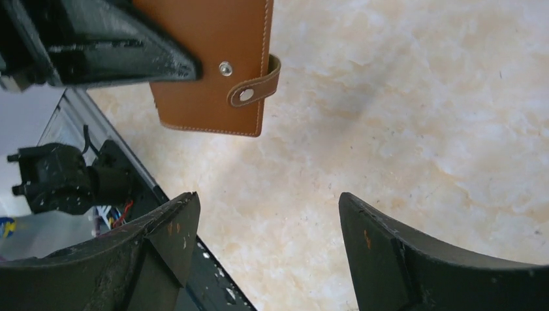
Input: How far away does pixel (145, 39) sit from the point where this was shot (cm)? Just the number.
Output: 15.7
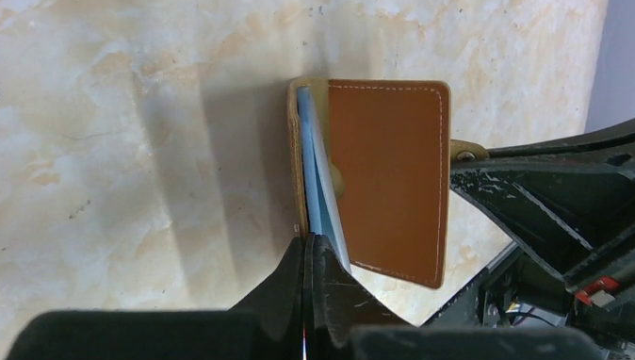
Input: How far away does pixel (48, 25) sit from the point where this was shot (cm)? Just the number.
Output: 12.8
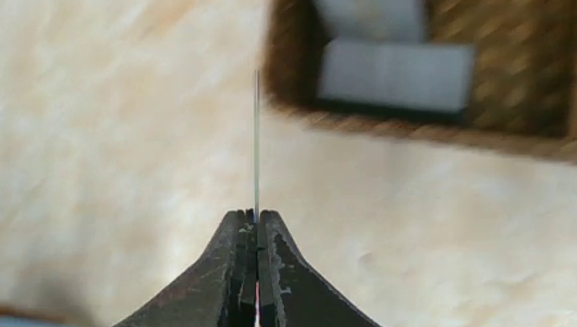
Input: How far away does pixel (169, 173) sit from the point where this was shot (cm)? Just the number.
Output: 40.0
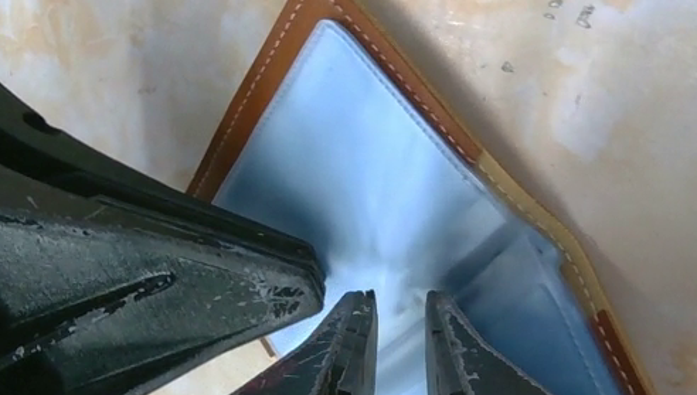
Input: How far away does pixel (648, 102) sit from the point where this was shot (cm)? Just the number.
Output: 11.2
